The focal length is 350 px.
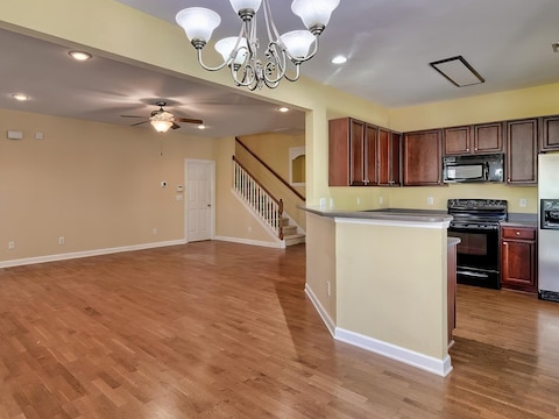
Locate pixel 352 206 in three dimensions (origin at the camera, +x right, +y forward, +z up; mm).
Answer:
(1038, 5170, 45)

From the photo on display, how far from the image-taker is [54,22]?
2.11 metres

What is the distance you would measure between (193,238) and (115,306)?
16.0 ft

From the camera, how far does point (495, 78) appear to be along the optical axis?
4.45 meters

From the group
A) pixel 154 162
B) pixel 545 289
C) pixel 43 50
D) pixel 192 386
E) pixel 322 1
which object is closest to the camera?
pixel 322 1

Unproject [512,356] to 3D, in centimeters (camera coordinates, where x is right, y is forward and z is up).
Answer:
(177, 284, -113)

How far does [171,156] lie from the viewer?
26.3 feet

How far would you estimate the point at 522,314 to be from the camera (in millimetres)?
3805

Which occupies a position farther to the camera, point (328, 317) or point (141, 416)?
point (328, 317)

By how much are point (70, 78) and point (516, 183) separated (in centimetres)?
586

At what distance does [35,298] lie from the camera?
3983 mm

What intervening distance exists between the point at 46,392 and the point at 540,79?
598cm

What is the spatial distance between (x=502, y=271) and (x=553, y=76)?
244cm

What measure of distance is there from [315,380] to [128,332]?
1.77 m

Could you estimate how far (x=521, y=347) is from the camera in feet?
9.88

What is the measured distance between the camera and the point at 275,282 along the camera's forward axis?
4956 mm

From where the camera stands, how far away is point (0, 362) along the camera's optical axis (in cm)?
248

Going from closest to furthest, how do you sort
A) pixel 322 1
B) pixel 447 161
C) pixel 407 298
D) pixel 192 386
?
1. pixel 322 1
2. pixel 192 386
3. pixel 407 298
4. pixel 447 161

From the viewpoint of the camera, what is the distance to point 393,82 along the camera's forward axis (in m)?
4.47

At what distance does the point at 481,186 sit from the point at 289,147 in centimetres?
460

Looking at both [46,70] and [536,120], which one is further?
[536,120]

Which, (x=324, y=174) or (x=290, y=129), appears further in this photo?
(x=290, y=129)

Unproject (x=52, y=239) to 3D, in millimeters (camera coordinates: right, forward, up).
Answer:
(-4201, 6148, -549)
